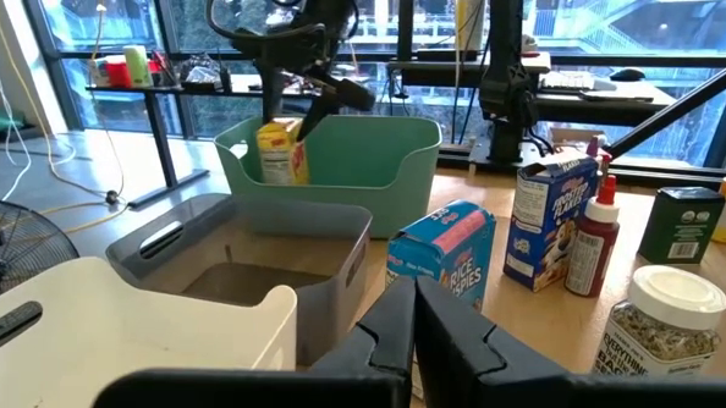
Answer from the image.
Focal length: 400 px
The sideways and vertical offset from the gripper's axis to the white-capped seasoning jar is 14.8 centimetres right and 7.9 centimetres down.
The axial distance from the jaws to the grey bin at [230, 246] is 31.2 centimetres.
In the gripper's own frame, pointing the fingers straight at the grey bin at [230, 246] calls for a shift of 17.3 centimetres left and 12.0 centimetres down.
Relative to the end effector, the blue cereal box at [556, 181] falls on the right.
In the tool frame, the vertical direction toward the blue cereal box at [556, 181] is down.
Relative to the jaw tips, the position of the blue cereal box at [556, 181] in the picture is higher.
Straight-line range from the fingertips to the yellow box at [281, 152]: 42.2 centimetres.
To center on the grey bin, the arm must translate left.
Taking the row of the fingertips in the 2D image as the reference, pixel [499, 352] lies below it.
